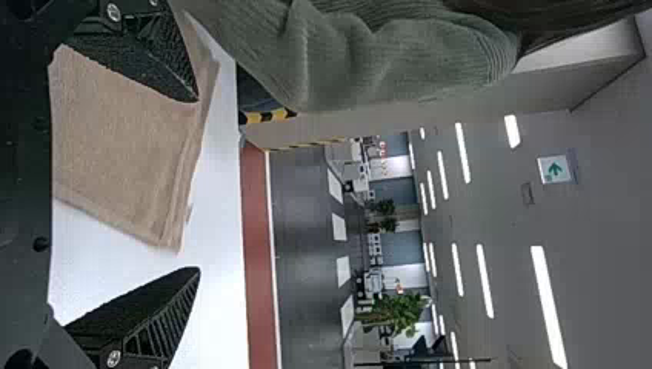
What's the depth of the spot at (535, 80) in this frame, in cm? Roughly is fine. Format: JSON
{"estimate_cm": 219}
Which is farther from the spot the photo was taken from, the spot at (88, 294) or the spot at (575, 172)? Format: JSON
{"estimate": "spot at (575, 172)"}
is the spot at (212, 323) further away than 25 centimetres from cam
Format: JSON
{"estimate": true}
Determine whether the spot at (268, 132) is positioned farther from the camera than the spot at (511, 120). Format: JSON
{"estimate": false}
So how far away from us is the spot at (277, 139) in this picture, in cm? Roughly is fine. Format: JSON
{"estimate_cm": 284}
